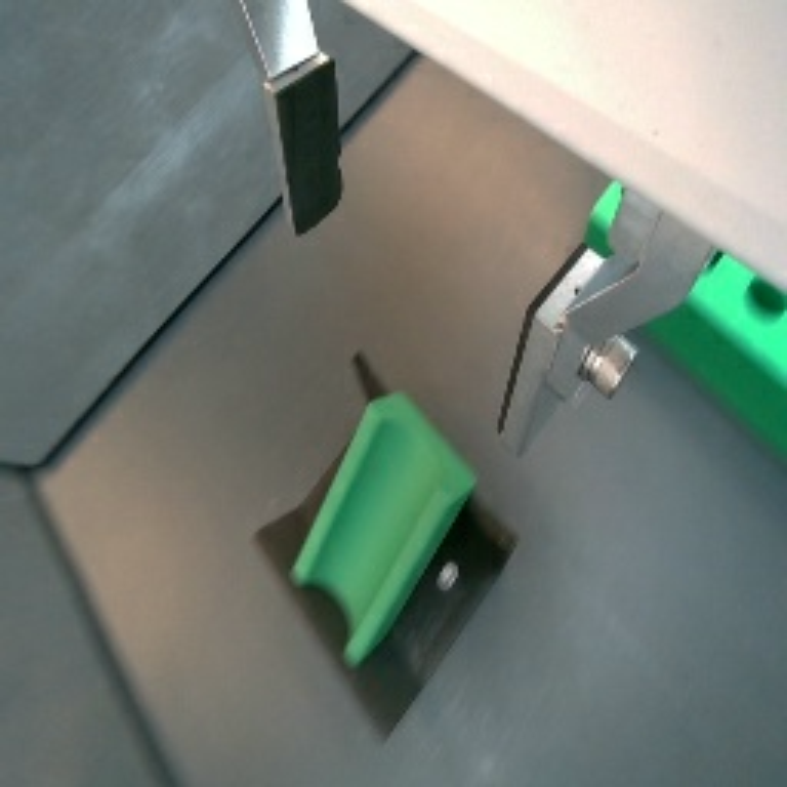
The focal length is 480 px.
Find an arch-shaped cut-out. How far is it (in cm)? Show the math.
Location: (398, 487)
Edge pixels: (327, 499), (430, 560)
Apparent span = √((430 − 327)² + (560 − 499)²) = 120 px
Real span ≈ 6.3 cm
Depth = focal length × real span ÷ apparent span = 480 × 6.3 ÷ 120 = 25.2 cm
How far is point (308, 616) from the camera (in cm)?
28.3
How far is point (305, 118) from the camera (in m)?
0.14
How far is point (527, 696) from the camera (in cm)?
28.7
